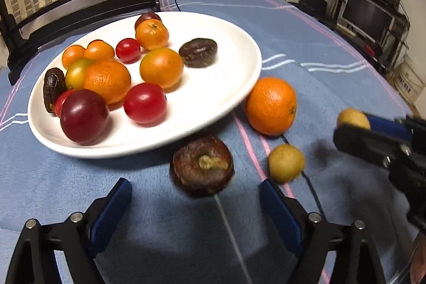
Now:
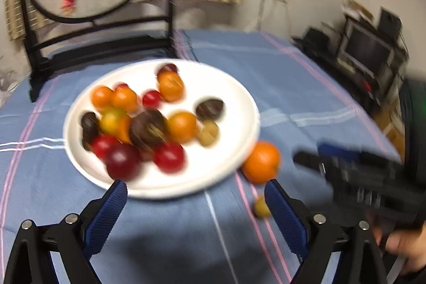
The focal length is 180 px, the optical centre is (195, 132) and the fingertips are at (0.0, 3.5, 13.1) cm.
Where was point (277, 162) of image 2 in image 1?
[293, 101]
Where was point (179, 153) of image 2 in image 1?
[155, 95]
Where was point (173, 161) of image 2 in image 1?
[148, 107]
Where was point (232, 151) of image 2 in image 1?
[229, 92]
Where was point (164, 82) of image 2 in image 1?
[142, 29]
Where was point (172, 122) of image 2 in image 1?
[146, 60]
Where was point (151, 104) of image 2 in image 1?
[128, 54]
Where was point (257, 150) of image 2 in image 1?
[265, 86]
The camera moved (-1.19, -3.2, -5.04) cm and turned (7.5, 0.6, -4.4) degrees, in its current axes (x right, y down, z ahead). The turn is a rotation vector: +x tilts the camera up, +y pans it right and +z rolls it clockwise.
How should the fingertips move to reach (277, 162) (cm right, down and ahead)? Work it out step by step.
Same point in image 1: (293, 101)
Lens distortion: too large to triangulate
Estimated depth ≈ 17.0 cm
Right of the camera ≈ 8.4 cm
Down from the camera ≈ 3.1 cm
Offset = (right, down, depth) - fingertips = (8.4, 3.1, 17.0) - (0.0, 3.5, 13.1) = (8.4, -0.4, 3.9) cm
Between the fingers? no
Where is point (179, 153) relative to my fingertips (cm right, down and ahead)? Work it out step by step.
Same point in image 1: (155, 95)
Lens distortion: small
Without the rotation = (155, 95) rotated by (-7.5, -0.6, 4.4) degrees = (156, 116)
Disparity in y = 116 - 153 = -37 px
Pixels from centre = 116 - 132 = -16 px
Depth = (focal length * move down - pixels from centre * move ahead) / disparity = (180 * (-3.2) - (-16) * (-5.04)) / (-37) = (-576 - 80.64) / (-37) = -656.64 / (-37) = 17.7 cm
Right of the camera = (x - centre x) * depth / focal length = (179 - 195) * 17.7 / 180 = -1.6 cm
Down from the camera = (y - centre y) * depth / focal length = (153 - 132) * 17.7 / 180 = 2.1 cm
Offset = (right, down, depth) - fingertips = (-1.6, 2.1, 17.7) - (0.0, 3.5, 13.1) = (-1.6, -1.4, 4.6) cm
Between the fingers? no
